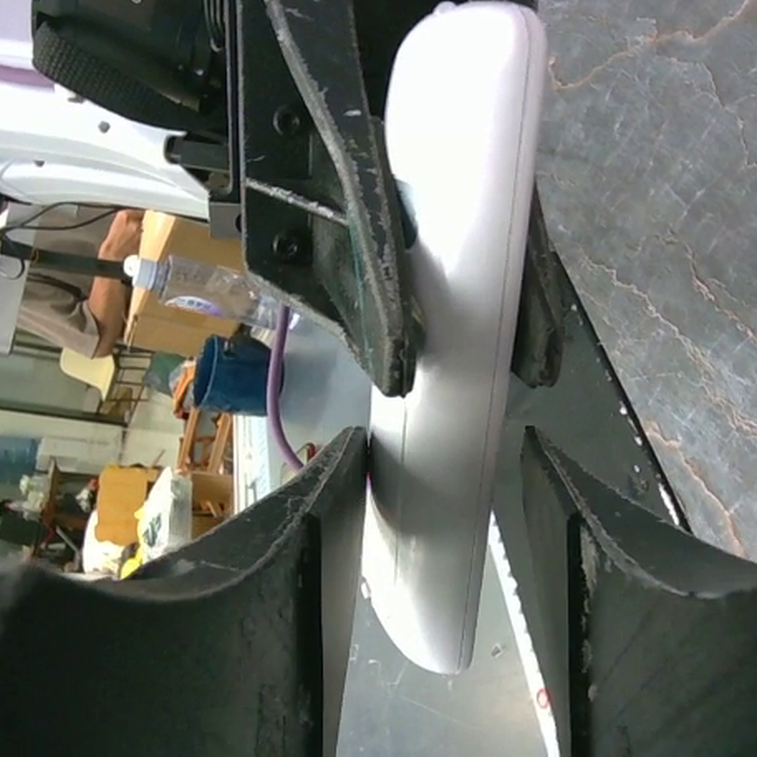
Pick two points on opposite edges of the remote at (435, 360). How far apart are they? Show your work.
Physical span ≈ 13.4 cm
Edge pixels: (404, 652), (475, 4)
Apparent span = sqrt((475 - 404)^2 + (652 - 4)^2) = 652 px
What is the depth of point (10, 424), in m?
4.911
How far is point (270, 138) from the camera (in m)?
0.154
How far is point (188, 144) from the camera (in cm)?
27.9
